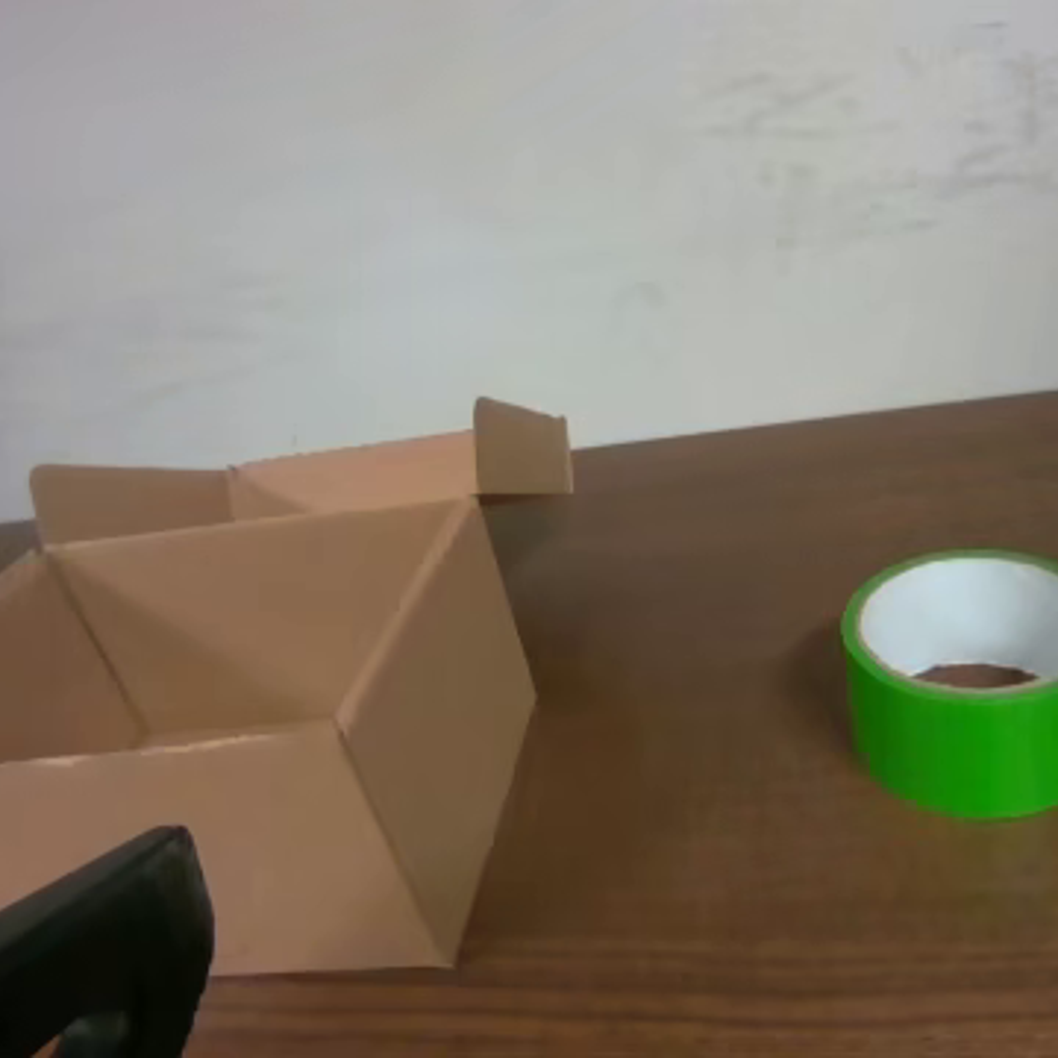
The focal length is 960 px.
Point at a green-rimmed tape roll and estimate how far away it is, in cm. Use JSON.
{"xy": [985, 753], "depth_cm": 29.9}
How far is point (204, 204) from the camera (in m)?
0.58
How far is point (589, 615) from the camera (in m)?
0.46
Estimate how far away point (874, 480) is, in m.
0.54
